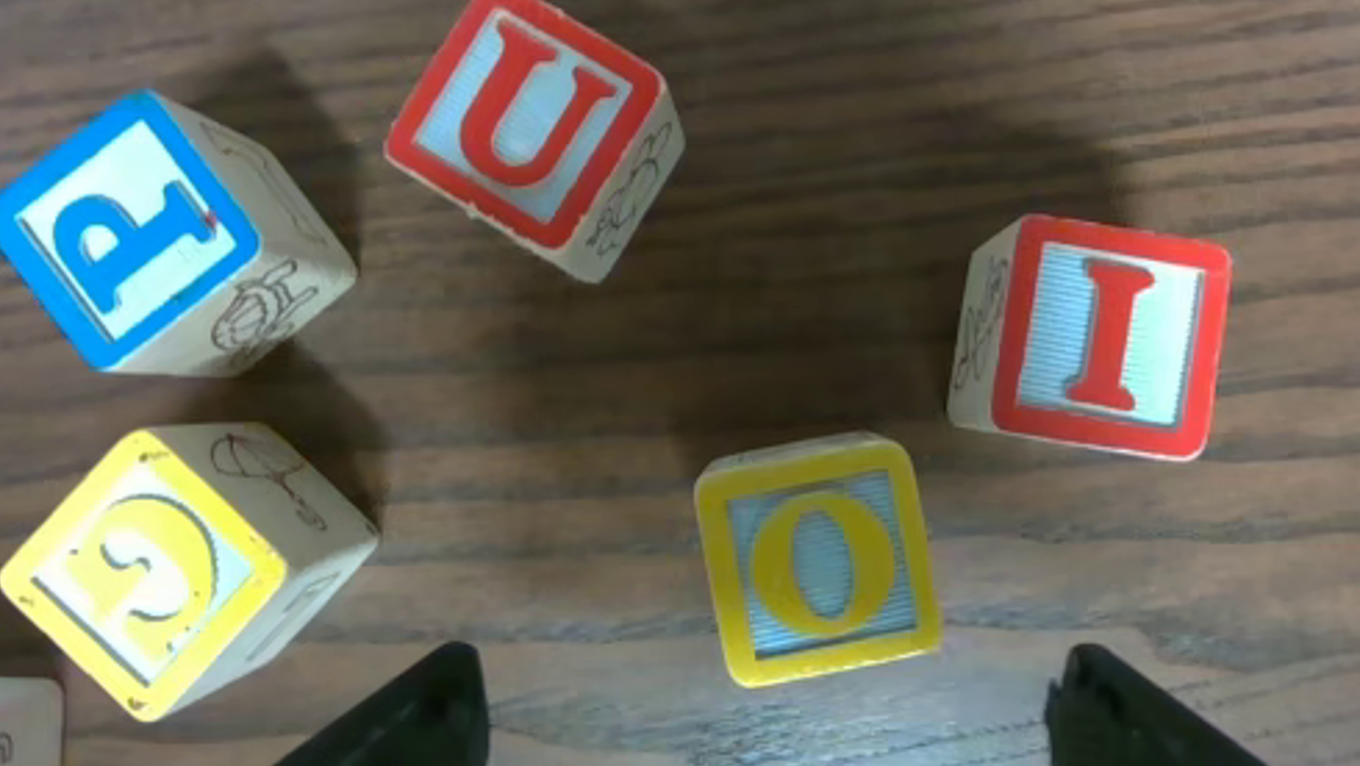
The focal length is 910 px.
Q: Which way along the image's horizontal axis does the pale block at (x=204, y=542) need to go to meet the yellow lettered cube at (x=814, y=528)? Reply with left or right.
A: Right
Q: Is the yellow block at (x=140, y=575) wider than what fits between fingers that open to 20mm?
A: Yes
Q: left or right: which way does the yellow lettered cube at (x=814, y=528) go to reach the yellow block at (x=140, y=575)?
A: Left
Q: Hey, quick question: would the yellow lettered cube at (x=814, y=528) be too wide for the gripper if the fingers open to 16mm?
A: Yes
